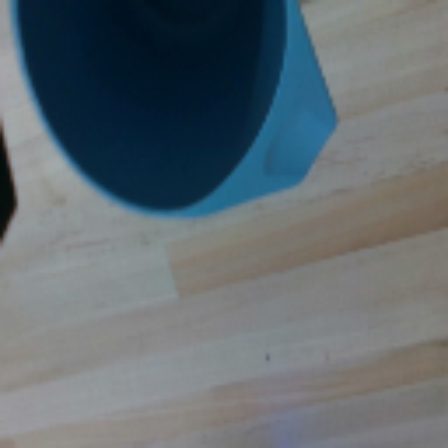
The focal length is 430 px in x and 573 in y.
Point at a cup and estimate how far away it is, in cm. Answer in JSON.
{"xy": [159, 96], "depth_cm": 17.8}
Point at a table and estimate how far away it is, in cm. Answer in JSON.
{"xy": [264, 334], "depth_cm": 30.6}
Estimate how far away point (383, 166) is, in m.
0.24
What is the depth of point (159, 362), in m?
0.32
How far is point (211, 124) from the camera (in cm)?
16.4
